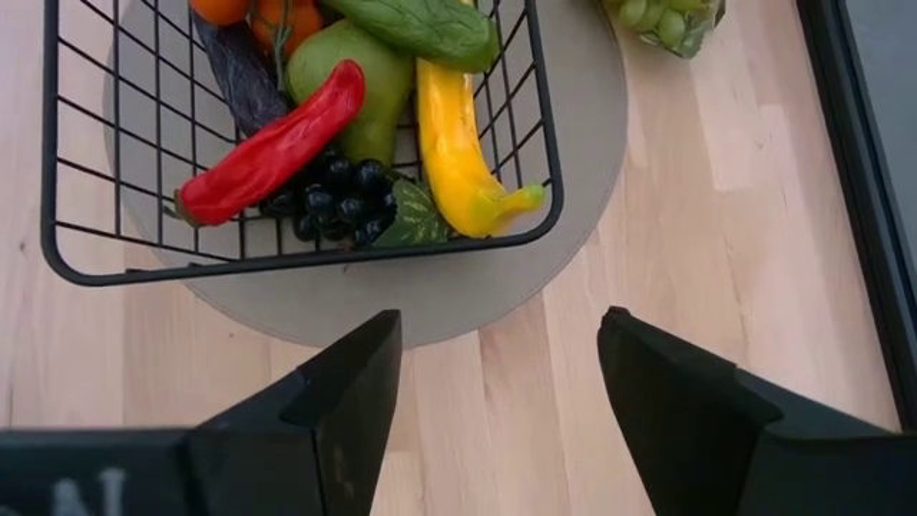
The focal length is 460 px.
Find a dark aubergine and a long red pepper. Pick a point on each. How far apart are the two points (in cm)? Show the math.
Dark aubergine: pixel (235, 79), depth ≈ 28.1 cm
Long red pepper: pixel (272, 144), depth ≈ 25.4 cm
Gap in the image plane ≈ 5.8 cm
Depth gap = 28.1 - 25.4 = 2.7 cm
Distance = √(gap in the image plane² + depth gap²) = √(5.8² + 2.7²) = 6.4 cm
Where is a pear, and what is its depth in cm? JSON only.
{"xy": [370, 126], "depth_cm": 28.8}
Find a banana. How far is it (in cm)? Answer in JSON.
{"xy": [457, 158], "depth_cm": 24.6}
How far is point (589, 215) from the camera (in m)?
0.338
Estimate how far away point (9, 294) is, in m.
0.303
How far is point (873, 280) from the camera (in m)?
0.347
